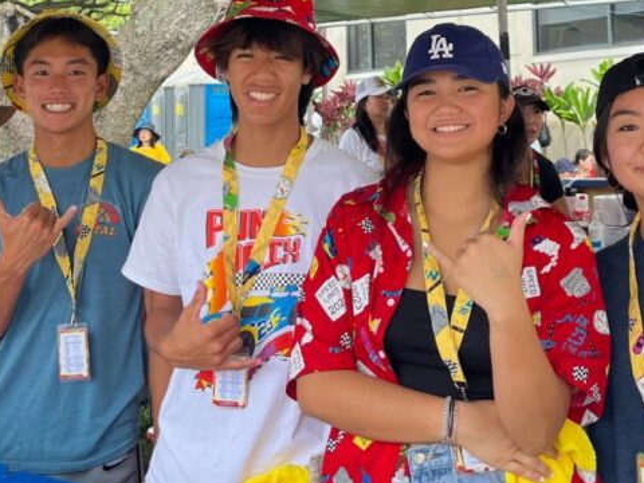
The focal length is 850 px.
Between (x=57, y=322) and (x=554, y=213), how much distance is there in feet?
4.27

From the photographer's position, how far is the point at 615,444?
5.34 ft

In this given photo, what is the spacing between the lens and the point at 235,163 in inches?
82.3

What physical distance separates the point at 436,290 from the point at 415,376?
17cm

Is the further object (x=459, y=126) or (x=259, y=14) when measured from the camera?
(x=259, y=14)

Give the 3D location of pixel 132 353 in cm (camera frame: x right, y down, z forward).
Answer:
(-49, 29, 225)

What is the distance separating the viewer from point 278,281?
76.7 inches

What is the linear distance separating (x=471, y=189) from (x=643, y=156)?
352 millimetres

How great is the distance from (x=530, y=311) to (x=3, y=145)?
17.8 feet

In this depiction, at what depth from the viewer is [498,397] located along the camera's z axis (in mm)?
1434

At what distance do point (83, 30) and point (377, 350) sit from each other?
140 cm

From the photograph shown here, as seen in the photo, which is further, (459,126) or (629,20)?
(629,20)

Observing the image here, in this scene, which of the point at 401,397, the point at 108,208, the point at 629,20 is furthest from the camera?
the point at 629,20

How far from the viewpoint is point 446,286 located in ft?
5.32

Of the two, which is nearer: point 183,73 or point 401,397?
point 401,397

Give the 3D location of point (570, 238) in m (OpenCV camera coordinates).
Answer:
(0.48, -0.01, 1.62)

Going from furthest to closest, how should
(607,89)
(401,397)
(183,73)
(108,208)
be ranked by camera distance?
(183,73) > (108,208) > (607,89) > (401,397)

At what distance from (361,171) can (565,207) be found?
1.47m

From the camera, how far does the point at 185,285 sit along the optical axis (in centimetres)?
203

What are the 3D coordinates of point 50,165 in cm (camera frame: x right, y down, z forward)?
(-74, -20, 240)

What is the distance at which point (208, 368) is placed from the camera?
185 cm

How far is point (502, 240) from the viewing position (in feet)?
4.79

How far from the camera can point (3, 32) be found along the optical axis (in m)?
6.00
